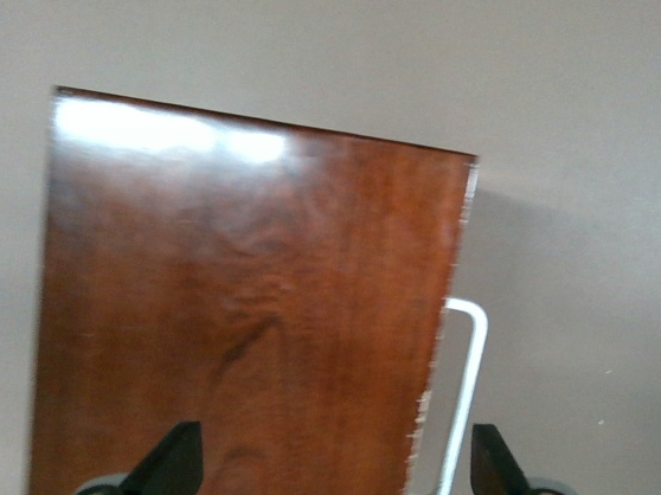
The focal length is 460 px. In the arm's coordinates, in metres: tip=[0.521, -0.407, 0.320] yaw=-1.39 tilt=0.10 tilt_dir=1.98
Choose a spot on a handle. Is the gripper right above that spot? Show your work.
Handle: at (462, 411)
Spot straight below the gripper: (367, 355)
Gap right in the image ≈ 0.064 m
Gap up in the image ≈ -0.058 m
Image right, in the arm's axes = (cos(yaw), sin(yaw)) = (cos(-1.39), sin(-1.39)) = (0.180, -0.984)
Image up, in the arm's axes = (-sin(yaw), cos(yaw)) = (0.984, 0.180)
Move = gap right * image right + gap up * image up = 0.064 * (0.180, -0.984) + (-0.058) * (0.984, 0.180) = (-0.046, -0.073) m
Goal = tip + move = (0.521, -0.407) + (-0.046, -0.073) = (0.475, -0.480) m
Distance to move = sqrt((-0.046)^2 + (-0.073)^2) = 0.086 m
Lined up (within 0.02 m)? 0.086 >= 0.02, so no
